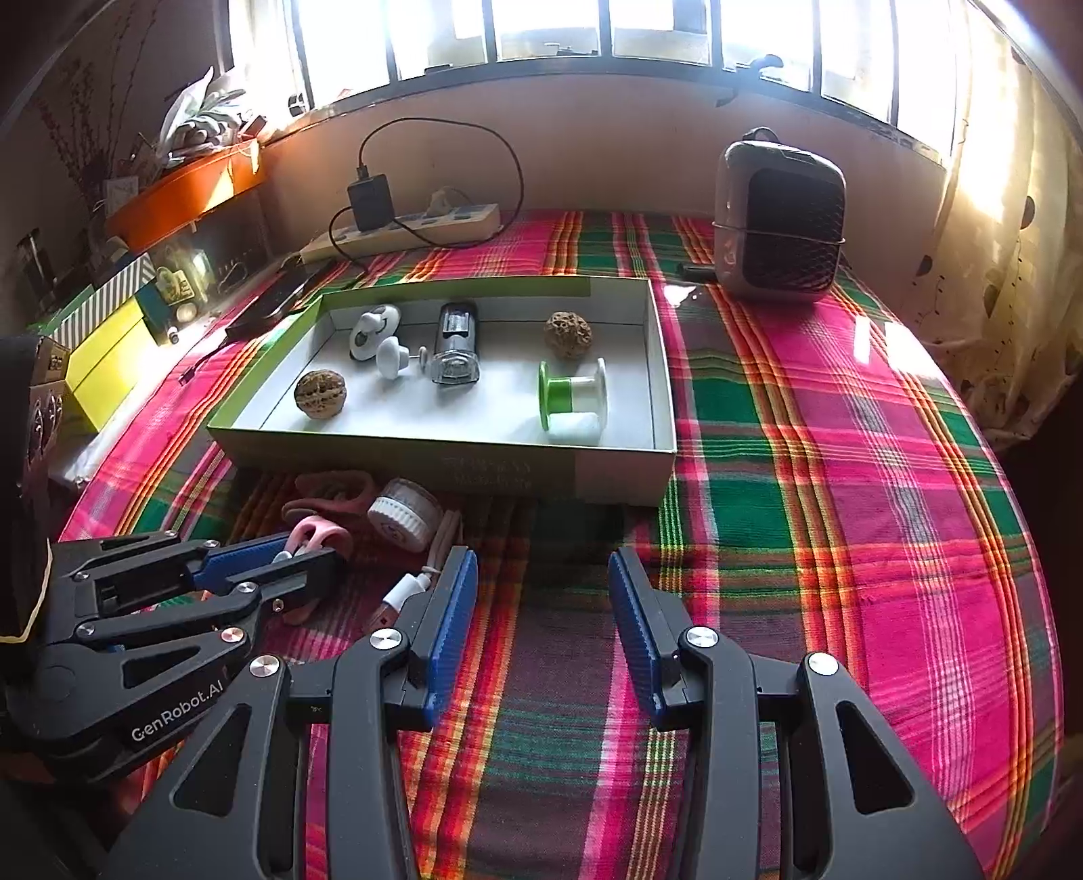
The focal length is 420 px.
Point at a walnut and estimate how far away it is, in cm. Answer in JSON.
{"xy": [569, 334], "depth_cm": 22.6}
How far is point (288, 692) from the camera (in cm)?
6.0
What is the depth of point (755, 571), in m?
0.147
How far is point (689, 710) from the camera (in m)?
0.063
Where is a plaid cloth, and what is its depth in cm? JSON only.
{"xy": [840, 512], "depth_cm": 15.9}
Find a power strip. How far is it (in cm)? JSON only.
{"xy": [472, 221], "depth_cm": 39.6}
